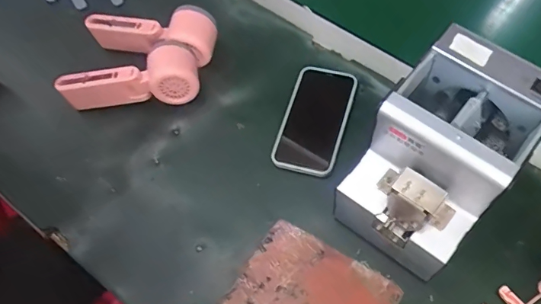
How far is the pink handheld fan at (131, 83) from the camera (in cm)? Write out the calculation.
Edges: (54, 82), (198, 74)
True size ≈ 17.7 cm
Size in pixels = √((198 - 54)² + (82 - 74)²) = 144 px
Focal length ≈ 430 px
Distance from the camera = focal length · true size / size in pixels = 430 · 17.7 / 144 = 52.9 cm
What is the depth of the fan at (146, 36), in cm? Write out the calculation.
Edges: (85, 17), (216, 42)
True size ≈ 16.5 cm
Size in pixels = √((216 - 85)² + (42 - 17)²) = 133 px
Distance from the camera = focal length · true size / size in pixels = 430 · 16.5 / 133 = 53.3 cm
